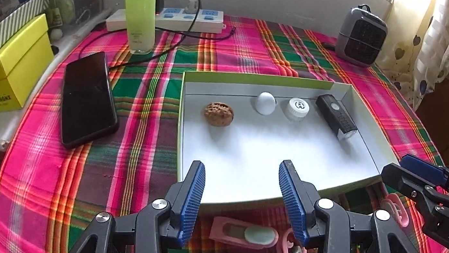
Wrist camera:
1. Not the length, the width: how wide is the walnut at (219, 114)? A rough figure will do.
roughly 3cm
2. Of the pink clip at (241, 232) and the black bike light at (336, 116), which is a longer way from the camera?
the black bike light
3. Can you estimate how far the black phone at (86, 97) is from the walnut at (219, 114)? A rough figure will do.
roughly 17cm
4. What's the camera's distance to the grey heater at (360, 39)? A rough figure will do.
roughly 37cm
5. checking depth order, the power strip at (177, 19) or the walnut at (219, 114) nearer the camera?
the walnut
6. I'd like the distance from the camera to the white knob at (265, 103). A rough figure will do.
roughly 22cm
